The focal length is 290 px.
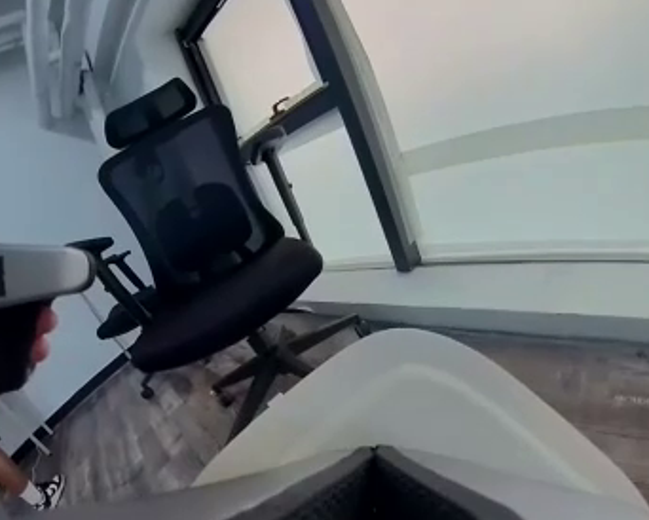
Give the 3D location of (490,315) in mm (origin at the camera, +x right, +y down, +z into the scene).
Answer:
(505, 162, 764)

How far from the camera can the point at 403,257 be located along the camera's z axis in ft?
4.03

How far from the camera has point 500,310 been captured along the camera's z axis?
739 millimetres

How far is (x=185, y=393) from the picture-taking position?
1.28 m

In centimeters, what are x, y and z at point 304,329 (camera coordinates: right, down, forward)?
(-10.0, 32.7, 134.1)

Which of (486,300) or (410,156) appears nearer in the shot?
(486,300)

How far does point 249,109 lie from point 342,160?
0.67 metres

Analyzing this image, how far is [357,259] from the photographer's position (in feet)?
5.02

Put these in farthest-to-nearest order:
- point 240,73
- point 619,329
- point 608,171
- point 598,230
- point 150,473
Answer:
point 240,73, point 150,473, point 598,230, point 608,171, point 619,329

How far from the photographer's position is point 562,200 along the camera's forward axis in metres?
0.76

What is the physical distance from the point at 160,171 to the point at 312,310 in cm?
89.7

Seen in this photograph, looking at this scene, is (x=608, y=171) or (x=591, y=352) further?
(x=608, y=171)

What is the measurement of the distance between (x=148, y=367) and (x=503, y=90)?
1251mm

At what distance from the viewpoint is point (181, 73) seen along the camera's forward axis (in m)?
1.53

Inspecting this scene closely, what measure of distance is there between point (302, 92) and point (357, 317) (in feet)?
3.37

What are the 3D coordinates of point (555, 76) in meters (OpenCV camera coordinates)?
(0.647, -0.581, 0.625)

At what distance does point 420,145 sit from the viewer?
104.2 centimetres

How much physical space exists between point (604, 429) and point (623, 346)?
27.5 cm

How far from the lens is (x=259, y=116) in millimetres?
1510

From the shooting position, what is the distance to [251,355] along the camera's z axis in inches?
52.30

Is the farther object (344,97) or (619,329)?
(344,97)

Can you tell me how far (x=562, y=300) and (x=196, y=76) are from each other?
2.11 metres

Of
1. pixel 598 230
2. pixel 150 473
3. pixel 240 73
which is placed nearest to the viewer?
pixel 598 230
